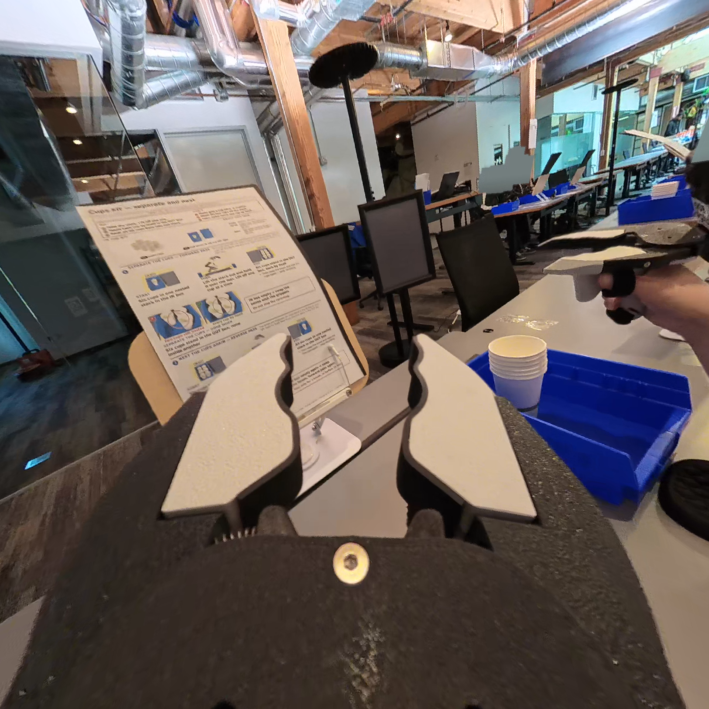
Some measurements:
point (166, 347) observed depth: 0.414 m.
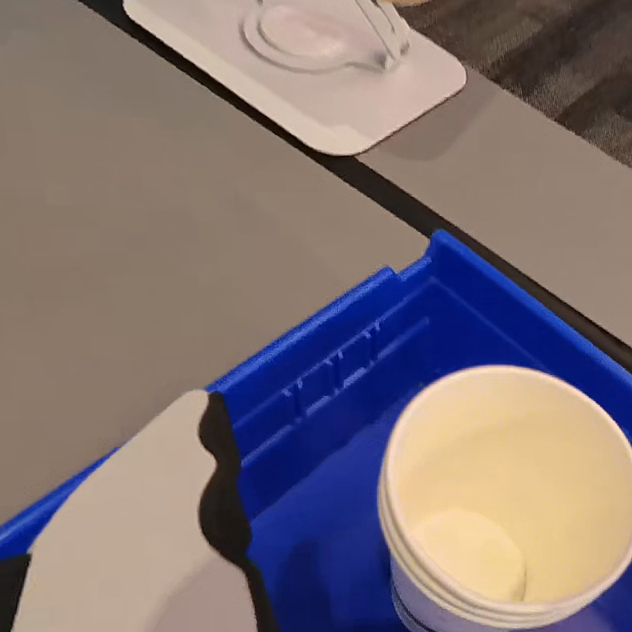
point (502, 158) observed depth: 0.498 m.
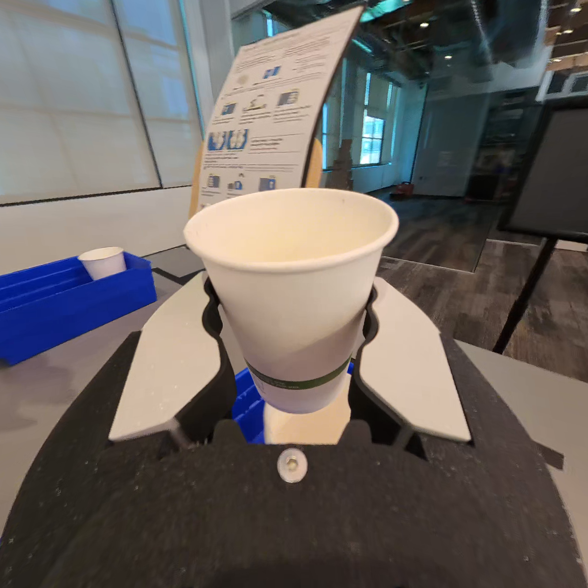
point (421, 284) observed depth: 2.207 m.
